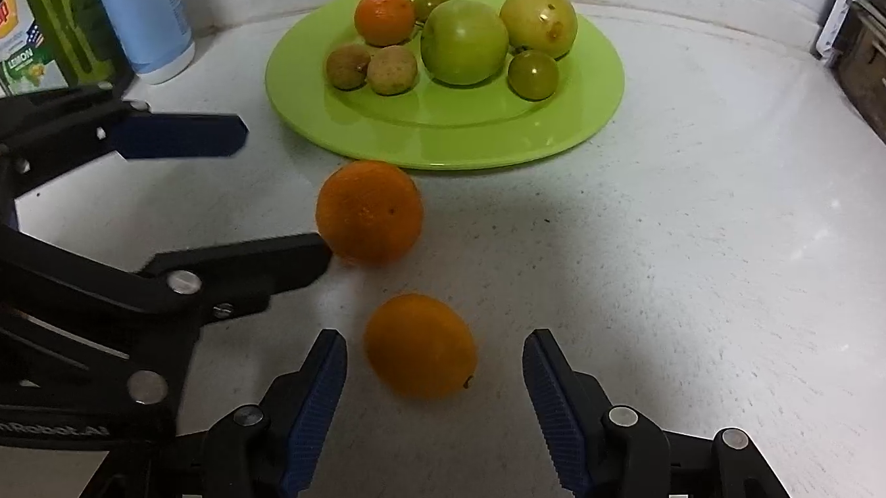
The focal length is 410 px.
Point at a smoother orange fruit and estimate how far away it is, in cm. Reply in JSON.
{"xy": [419, 347], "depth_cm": 11.9}
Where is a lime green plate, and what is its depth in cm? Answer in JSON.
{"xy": [441, 127], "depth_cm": 20.1}
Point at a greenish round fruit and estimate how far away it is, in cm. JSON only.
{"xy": [533, 74], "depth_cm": 20.4}
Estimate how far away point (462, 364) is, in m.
0.119
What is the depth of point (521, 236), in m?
0.172
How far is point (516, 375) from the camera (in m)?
0.139
